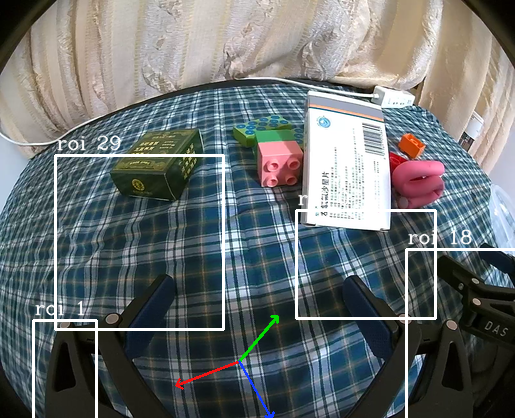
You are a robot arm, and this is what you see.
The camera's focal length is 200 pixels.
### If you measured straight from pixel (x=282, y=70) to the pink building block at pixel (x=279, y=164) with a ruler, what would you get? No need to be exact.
0.34 metres.

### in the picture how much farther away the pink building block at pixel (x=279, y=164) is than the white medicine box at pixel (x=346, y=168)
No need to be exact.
0.02 metres.

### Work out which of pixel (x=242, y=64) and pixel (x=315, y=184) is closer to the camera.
Pixel (x=315, y=184).

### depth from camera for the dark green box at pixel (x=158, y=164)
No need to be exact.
0.13 metres.

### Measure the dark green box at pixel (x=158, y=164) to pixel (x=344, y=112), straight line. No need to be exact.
0.14 metres.

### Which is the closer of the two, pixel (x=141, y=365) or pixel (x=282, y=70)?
Pixel (x=141, y=365).

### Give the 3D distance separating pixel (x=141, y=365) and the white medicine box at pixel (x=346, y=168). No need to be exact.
0.18 metres.

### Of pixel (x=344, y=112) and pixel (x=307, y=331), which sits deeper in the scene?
Pixel (x=344, y=112).

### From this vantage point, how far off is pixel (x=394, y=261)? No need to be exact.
0.12 metres.

